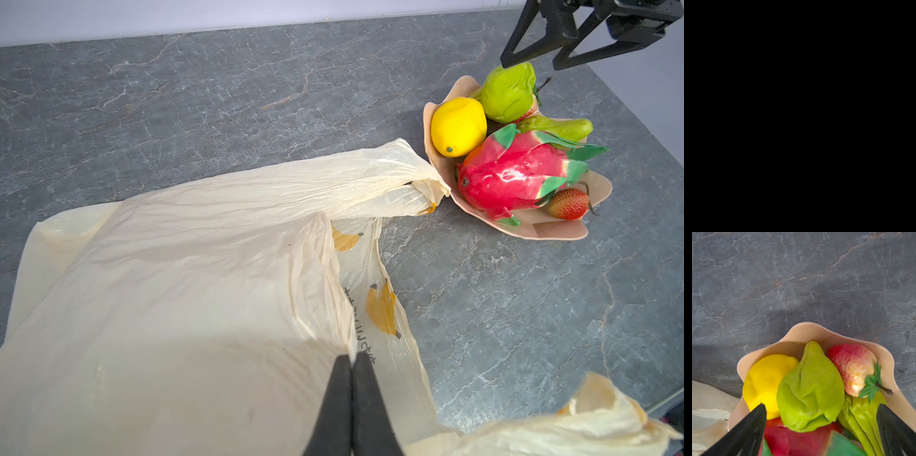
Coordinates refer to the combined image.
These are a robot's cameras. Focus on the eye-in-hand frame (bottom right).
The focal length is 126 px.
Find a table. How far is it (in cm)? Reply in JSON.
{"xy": [814, 305], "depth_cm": 21.0}
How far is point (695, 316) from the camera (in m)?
0.236
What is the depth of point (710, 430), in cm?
18.5
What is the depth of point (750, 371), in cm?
16.0
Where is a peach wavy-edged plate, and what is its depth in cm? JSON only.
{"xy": [801, 329], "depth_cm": 15.3}
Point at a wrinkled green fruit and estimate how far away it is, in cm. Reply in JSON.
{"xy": [810, 398], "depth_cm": 9.7}
